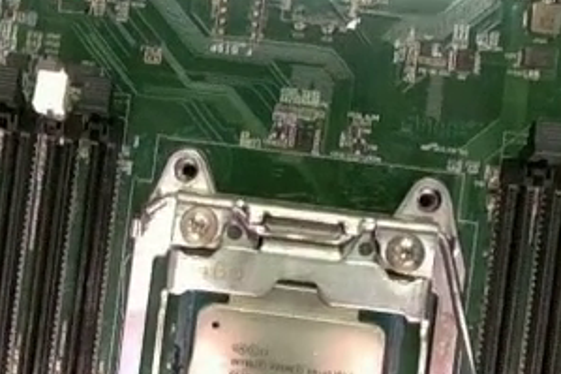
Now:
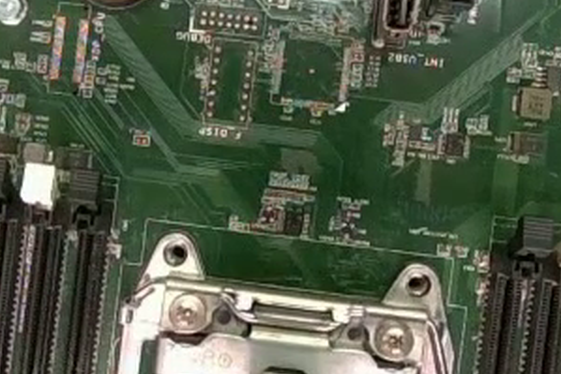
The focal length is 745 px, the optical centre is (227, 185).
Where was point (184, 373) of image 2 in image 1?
[195, 286]
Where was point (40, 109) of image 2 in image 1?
[51, 28]
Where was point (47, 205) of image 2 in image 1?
[59, 115]
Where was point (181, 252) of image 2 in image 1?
[191, 169]
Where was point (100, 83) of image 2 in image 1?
[111, 1]
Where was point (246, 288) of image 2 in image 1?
[257, 203]
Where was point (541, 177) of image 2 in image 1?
[551, 92]
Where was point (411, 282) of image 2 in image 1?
[422, 198]
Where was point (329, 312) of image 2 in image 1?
[340, 225]
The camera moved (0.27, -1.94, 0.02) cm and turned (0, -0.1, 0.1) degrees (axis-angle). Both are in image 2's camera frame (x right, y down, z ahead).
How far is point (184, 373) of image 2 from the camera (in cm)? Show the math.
In image 1: (195, 286)
Lens distortion: small
With the camera's turn undone = (195, 286) rotated by (0, 0.1, -0.1) degrees = (196, 286)
Disparity in y = 286 - 373 = -87 px
Pixels from centre = 286 - 185 = 101 px
Depth = (focal length × move down - pixels from centre × move ahead) / disparity = (745 × (-1.94) - 101 × 0.02) / (-87) = (-1445.3 - 2.02) / (-87) = -1447.32 / (-87) = 16.6 cm
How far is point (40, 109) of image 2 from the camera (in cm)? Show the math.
In image 1: (51, 28)
Lens distortion: small
With the camera's turn undone = (51, 28) rotated by (0, 0.1, -0.1) degrees = (52, 28)
Disparity in y = 28 - 109 = -81 px
Pixels from centre = 28 - 185 = -157 px
Depth = (focal length × move down - pixels from centre × move ahead) / disparity = (745 × (-1.94) - (-157) × 0.02) / (-81) = (-1445.3 - (-3.14)) / (-81) = -1442.16 / (-81) = 17.8 cm
